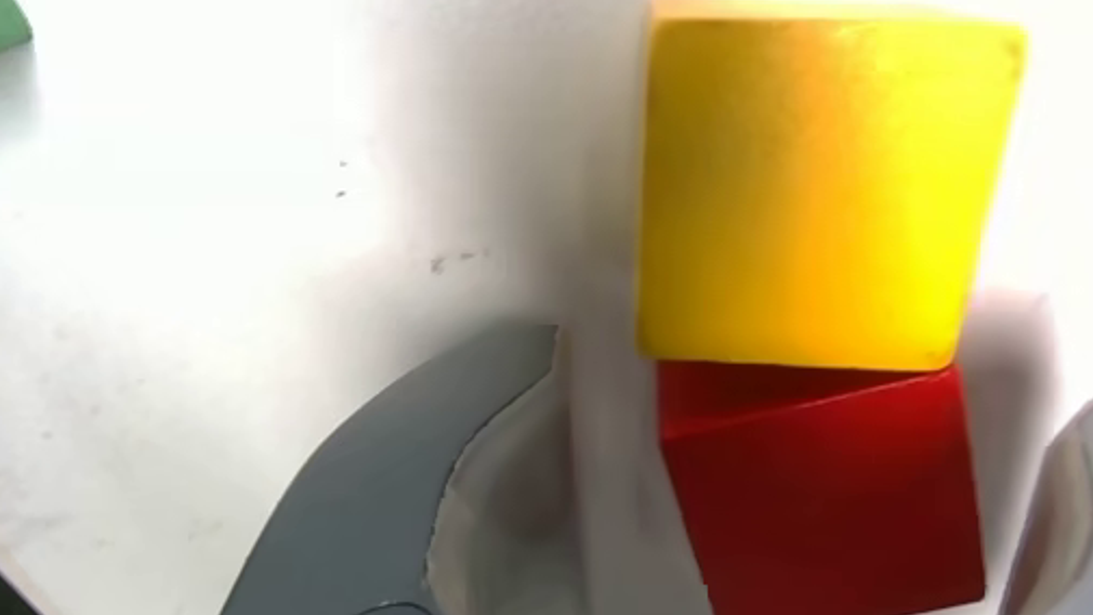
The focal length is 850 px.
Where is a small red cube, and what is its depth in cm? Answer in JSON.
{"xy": [827, 501], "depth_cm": 11.6}
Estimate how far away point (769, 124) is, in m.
0.095
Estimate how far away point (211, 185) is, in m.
0.144
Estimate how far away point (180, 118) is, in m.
0.138
